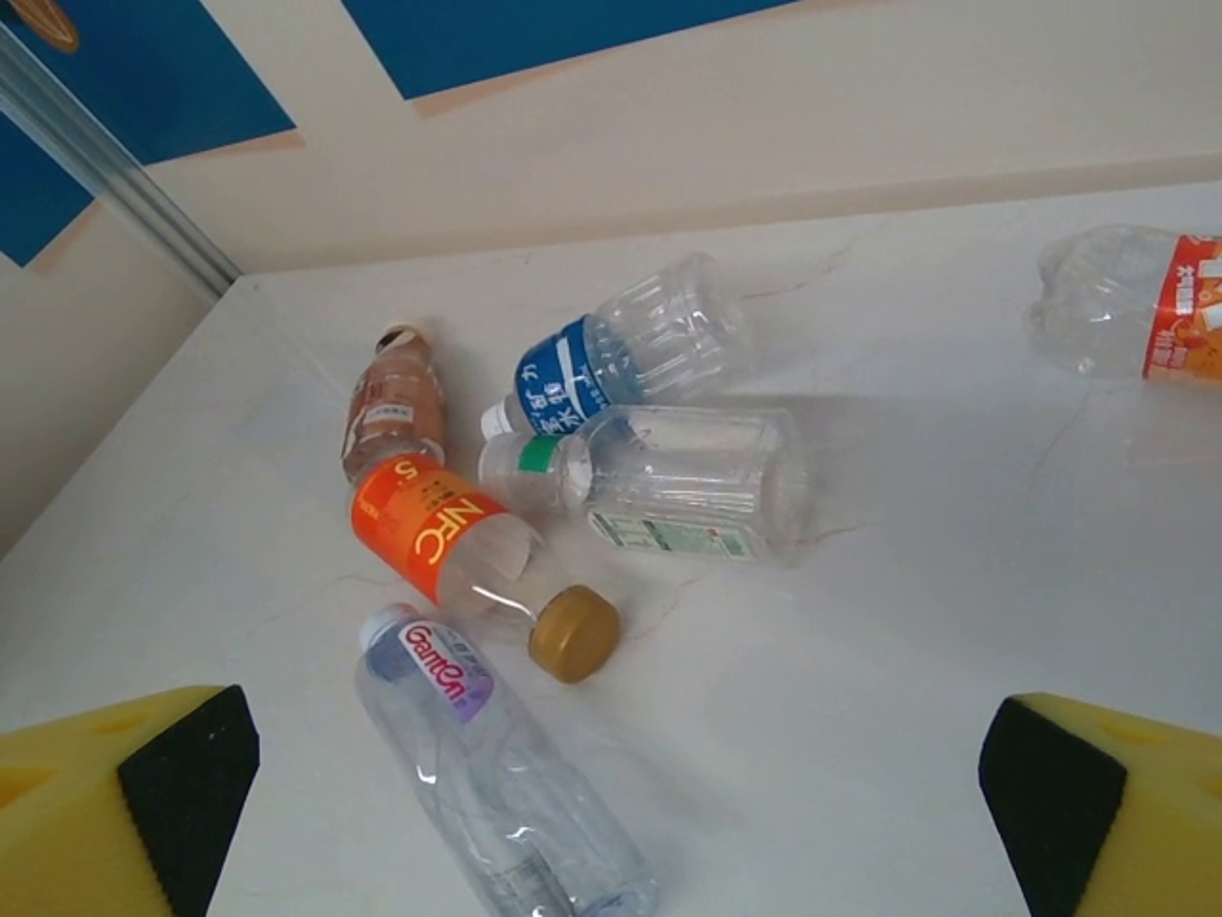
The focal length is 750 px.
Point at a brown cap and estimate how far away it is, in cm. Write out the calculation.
Location: (575, 639)
Edges: (550, 673), (600, 597)
Size in the image = √((600 − 550)² + (673 − 597)²) = 91 px
Real size ≈ 3.8 cm
Depth = focal length × real size / size in the image = 750 × 3.8 / 91 = 31.3 cm
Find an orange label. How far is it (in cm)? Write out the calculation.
Location: (413, 507)
Edges: (385, 561), (451, 472)
Size in the image = √((451 − 385)² + (561 − 472)²) = 111 px
Real size ≈ 5.4 cm
Depth = focal length × real size / size in the image = 750 × 5.4 / 111 = 36.5 cm
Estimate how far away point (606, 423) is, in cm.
37.7
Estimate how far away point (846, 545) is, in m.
0.327
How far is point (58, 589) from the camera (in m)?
0.572
